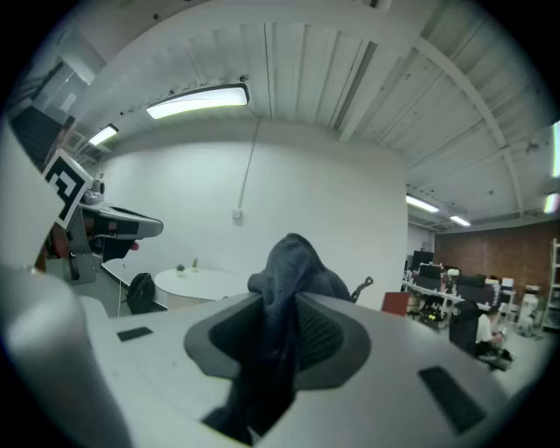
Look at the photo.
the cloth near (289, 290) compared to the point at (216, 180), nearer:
cloth near (289, 290)
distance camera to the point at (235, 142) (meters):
1.32
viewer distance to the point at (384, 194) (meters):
1.26
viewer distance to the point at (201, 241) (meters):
1.21
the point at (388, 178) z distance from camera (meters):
1.29
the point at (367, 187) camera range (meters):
1.27
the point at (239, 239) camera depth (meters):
1.22
